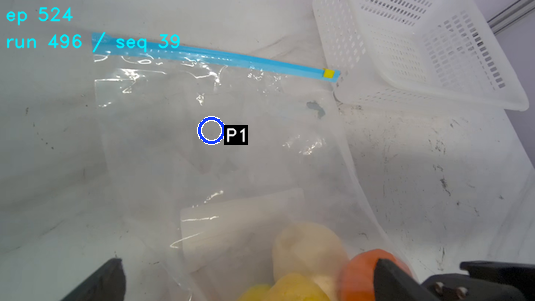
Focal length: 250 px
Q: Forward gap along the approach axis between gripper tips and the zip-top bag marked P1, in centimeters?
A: 19.1
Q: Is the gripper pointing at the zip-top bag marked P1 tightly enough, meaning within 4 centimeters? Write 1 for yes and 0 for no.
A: 0
